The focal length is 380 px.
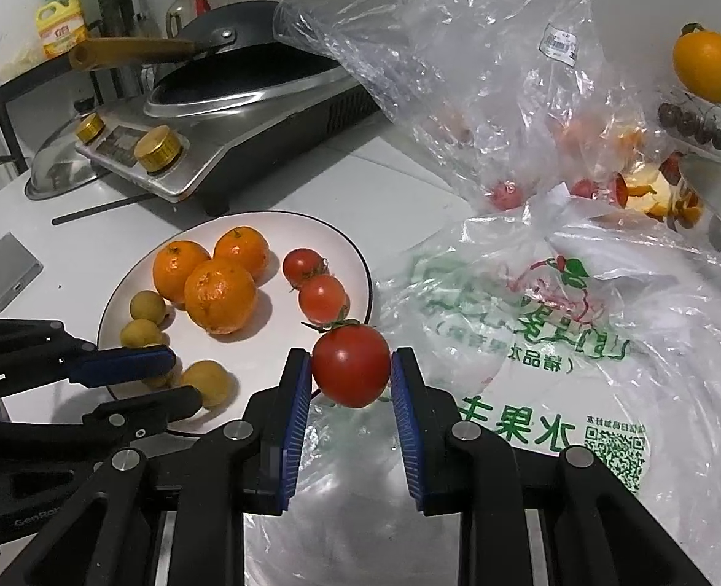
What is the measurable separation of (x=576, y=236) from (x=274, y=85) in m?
0.298

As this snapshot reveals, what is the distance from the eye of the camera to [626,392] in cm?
18.3

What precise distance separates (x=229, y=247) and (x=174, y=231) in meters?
0.129

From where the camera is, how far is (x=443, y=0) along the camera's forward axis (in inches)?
8.56

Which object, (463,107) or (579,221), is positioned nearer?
(579,221)

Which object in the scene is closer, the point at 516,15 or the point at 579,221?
the point at 579,221

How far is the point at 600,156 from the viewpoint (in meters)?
0.259

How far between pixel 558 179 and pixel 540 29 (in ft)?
0.422

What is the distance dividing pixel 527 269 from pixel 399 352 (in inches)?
5.40

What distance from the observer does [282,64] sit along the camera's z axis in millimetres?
370

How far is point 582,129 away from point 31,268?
0.549m

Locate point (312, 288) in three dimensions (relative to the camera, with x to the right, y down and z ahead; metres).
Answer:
(-0.027, -0.003, 0.216)

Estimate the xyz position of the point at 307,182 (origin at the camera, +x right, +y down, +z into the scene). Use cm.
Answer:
(-5.3, -11.0, 36.4)

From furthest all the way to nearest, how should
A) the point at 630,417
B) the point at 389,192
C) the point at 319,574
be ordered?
the point at 389,192 → the point at 630,417 → the point at 319,574

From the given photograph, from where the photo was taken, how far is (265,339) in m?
0.223

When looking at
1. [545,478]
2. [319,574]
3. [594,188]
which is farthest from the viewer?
[594,188]

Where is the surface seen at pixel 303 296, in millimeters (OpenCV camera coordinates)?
(-33, 2, 218)

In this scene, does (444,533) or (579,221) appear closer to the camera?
(444,533)

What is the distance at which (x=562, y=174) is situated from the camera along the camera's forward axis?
26.8 centimetres

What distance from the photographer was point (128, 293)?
0.755 feet

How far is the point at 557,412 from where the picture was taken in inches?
7.24

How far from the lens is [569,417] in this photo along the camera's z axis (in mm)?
181

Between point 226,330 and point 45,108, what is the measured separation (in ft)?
3.868
